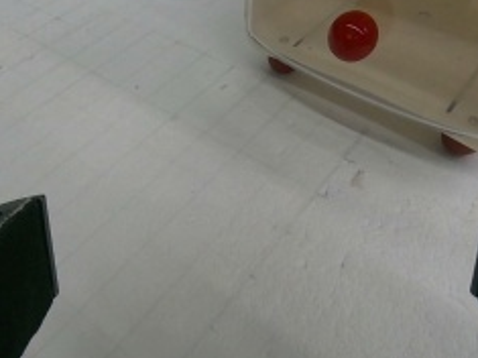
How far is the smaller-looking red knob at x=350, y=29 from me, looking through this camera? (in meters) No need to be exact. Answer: Around 0.15 m.
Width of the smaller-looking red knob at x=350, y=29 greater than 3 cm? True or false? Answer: False.
